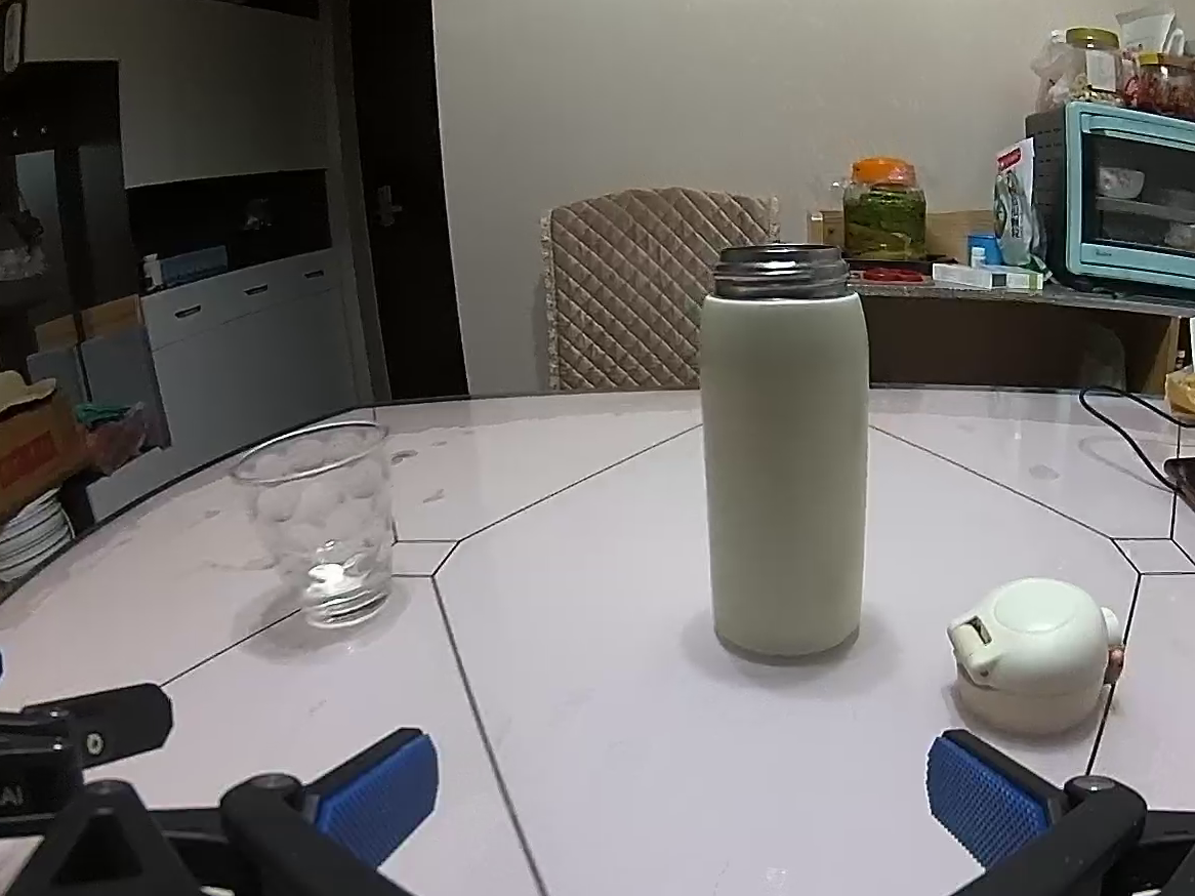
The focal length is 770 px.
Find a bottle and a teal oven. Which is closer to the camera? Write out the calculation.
Bottle: pixel (782, 321), depth ≈ 25.8 cm
Teal oven: pixel (1141, 196), depth ≈ 96.5 cm
Comparison: 25.8 < 96.5
Closer to the camera: bottle
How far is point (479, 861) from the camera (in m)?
0.225
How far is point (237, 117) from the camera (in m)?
2.075
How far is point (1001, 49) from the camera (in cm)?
111.0
